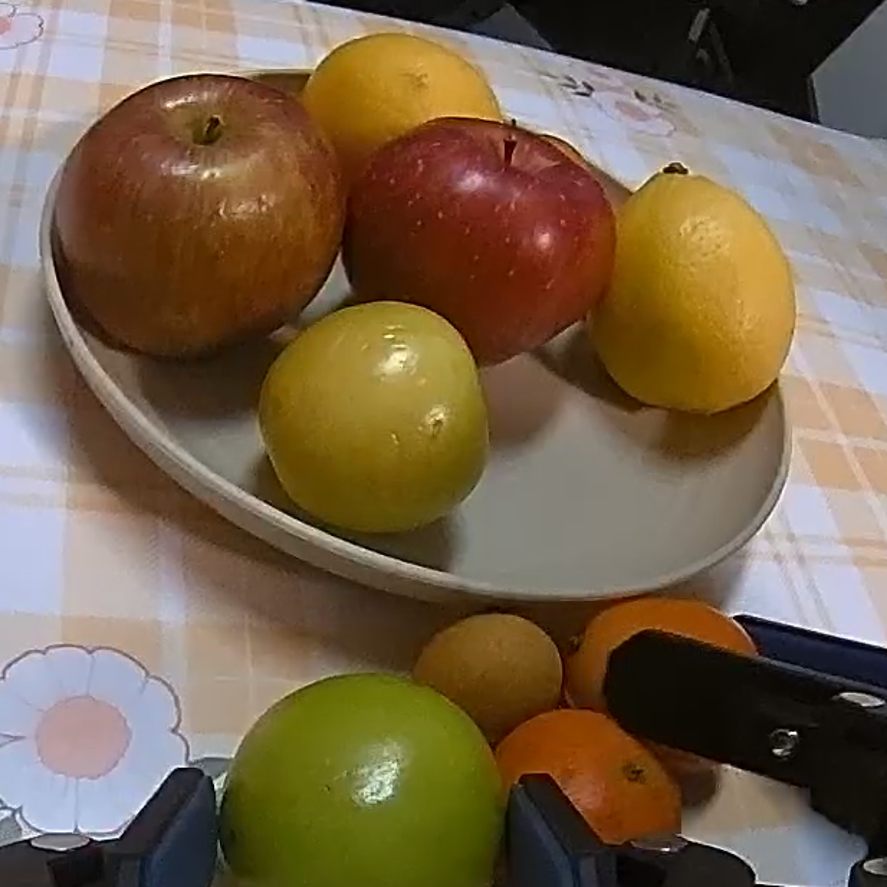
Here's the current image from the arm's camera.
- Would moving the green fruit located at x=364, y=791 rightward in the camera view bring it horizontally closer to the red apple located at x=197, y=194?
(A) yes
(B) no
- (B)
- Looking from the camera, where would a wedge on the green fruit located at x=364, y=791 stop it from drifting sideways into the red apple, left or right?
(A) right
(B) left
- (B)
- Would a camera move just long enough to touch the green fruit located at x=364, y=791 be too short to touch the red apple?
(A) no
(B) yes
- (B)
- A robot reported the red apple as the less distant object compared with the green fruit located at x=364, y=791. Was that report accurate?
(A) yes
(B) no
- (B)
